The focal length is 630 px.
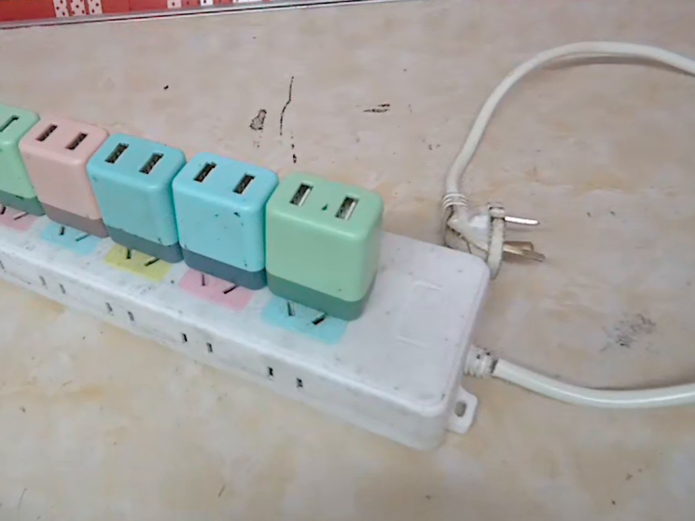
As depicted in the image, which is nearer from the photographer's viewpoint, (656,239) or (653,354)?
(653,354)

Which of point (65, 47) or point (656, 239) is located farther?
point (65, 47)

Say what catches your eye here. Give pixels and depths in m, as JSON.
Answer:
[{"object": "power strip", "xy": [422, 335], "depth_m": 0.257}]

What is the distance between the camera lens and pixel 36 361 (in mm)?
276

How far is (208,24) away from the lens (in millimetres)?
501

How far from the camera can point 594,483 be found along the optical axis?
25.4cm

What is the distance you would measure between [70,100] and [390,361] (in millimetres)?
318

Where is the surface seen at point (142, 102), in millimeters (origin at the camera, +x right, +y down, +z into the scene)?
(-146, -105, 425)

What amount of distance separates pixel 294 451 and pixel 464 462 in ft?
0.212

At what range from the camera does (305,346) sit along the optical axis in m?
0.251

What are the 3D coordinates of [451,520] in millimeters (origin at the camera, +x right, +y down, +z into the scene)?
(35, 88, 241)

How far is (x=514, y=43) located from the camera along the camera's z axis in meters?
0.467

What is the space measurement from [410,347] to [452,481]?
4.9 centimetres

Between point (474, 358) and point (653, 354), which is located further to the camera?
point (653, 354)

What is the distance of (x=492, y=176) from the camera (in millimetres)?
371

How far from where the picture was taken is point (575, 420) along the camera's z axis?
0.888 ft

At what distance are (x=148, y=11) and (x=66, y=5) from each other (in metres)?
0.082

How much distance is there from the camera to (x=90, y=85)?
1.448 feet
